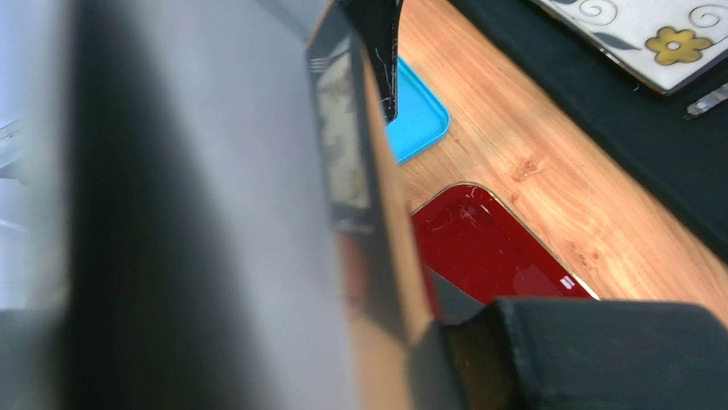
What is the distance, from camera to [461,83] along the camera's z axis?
1.239 feet

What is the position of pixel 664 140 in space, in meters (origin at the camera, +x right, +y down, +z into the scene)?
(0.263, -0.055, 0.313)

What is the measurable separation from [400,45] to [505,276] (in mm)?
270

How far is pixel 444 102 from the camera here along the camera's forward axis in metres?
0.37

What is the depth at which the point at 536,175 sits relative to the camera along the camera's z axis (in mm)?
331

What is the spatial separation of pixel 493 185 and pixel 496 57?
0.480 feet

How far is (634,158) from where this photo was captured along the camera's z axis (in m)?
0.31

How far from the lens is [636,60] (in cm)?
33.0

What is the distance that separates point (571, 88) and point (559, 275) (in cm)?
17.7

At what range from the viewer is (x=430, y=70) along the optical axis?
390 millimetres

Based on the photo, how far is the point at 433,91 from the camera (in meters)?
0.38

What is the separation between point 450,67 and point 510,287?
23.1 cm

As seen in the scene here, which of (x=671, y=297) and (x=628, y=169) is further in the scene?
(x=628, y=169)

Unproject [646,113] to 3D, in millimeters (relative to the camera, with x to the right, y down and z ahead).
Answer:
(256, -81, 324)

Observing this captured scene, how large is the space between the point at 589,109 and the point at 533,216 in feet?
0.37

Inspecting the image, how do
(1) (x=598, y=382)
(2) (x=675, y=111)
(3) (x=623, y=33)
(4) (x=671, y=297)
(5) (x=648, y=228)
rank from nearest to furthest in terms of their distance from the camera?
(1) (x=598, y=382) < (4) (x=671, y=297) < (5) (x=648, y=228) < (2) (x=675, y=111) < (3) (x=623, y=33)

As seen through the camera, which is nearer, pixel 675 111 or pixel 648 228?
pixel 648 228

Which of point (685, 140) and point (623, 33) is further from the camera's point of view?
point (623, 33)

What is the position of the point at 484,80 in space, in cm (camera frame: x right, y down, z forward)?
(12.8, -12.7, 37.5)

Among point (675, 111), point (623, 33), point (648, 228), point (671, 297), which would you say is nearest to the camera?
point (671, 297)

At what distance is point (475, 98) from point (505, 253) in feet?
0.53

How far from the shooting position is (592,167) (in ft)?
1.07

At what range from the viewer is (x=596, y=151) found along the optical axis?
1.082ft
